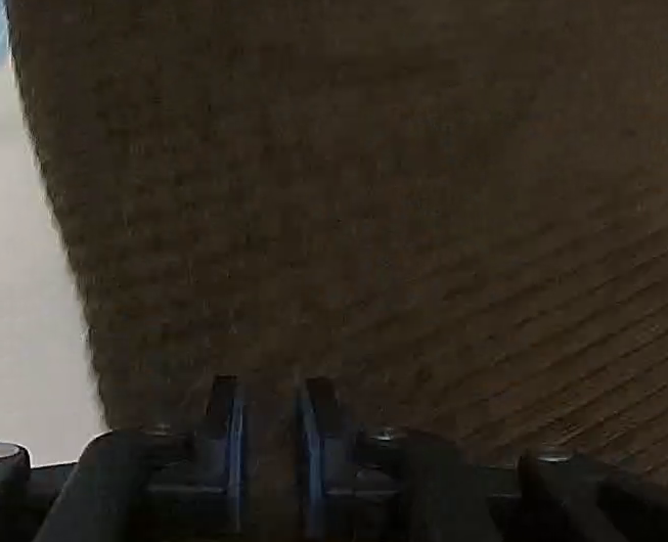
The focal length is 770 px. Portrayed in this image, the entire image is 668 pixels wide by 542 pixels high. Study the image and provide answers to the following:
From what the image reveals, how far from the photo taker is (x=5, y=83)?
0.819 feet

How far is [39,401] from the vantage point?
8.04 inches

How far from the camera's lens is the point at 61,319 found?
0.711 ft

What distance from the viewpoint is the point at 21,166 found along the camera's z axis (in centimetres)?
23.7

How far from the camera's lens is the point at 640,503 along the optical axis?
8.6cm
